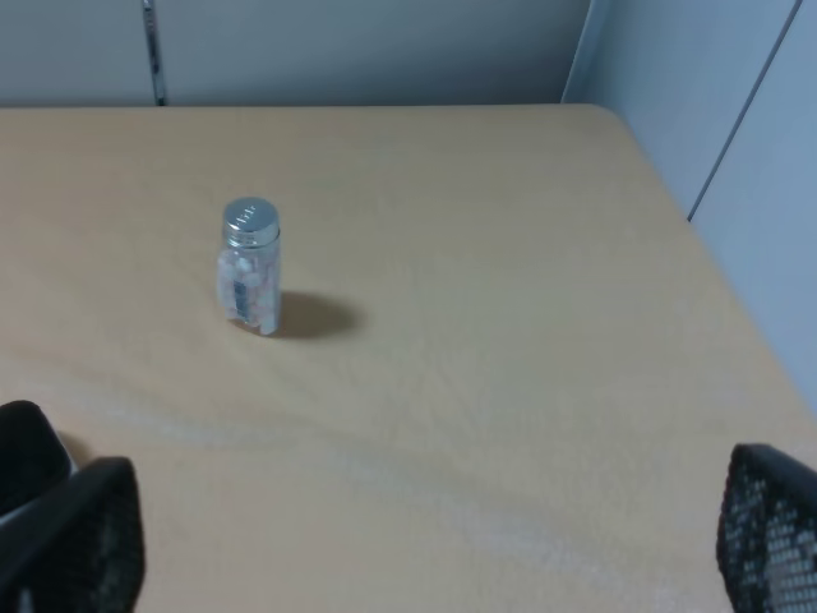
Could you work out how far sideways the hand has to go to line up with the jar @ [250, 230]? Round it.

3 inches left.

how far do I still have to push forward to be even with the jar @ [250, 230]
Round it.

About 13 inches.

